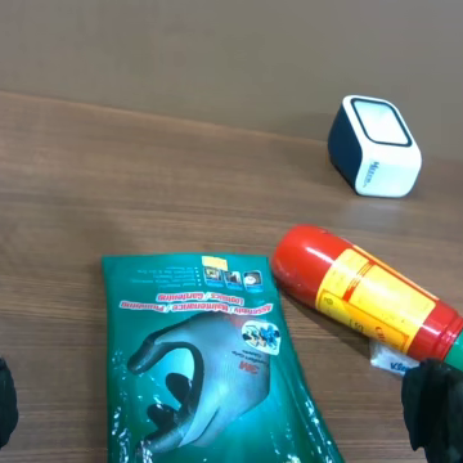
> Does the end effector need a leftward or rightward shift to align with the printed label near <371, 297>? Tell me briefly.
I'd say right.
> Would the gripper still be short of the glove packet near <210, 399> after advancing 7 cm in the direction it points?
Yes.
> What's the approach distance from the fingertips to the printed label near <371, 297>, in cm? No need to be exact. Tell me briefly.
17 cm more.
